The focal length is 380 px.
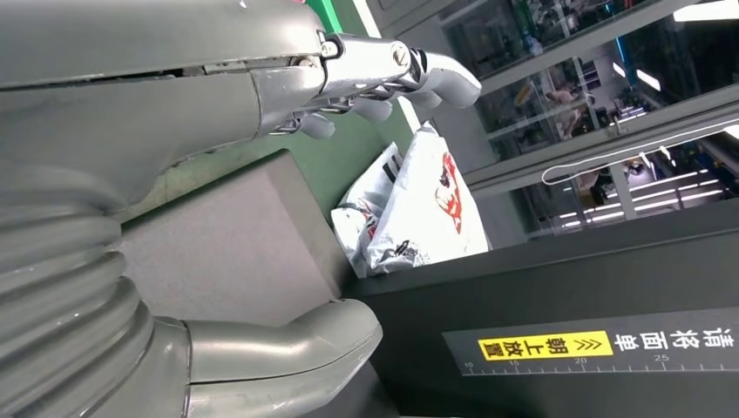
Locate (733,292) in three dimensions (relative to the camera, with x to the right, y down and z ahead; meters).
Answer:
(0.207, 0.046, 0.213)

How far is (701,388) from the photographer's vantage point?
244 mm

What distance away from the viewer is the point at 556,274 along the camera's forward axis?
0.253m

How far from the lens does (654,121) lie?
230.3cm

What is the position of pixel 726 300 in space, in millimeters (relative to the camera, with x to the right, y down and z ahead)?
(206, 52, 216)

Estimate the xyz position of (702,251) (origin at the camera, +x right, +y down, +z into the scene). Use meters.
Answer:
(0.188, 0.022, 0.211)

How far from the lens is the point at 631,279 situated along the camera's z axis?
0.233m

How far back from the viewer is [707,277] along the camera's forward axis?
215 mm

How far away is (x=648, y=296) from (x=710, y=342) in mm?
45

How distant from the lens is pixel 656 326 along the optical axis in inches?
9.39

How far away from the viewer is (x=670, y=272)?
0.729ft

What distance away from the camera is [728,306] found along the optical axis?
21.7 centimetres

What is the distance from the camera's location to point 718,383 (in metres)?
0.238
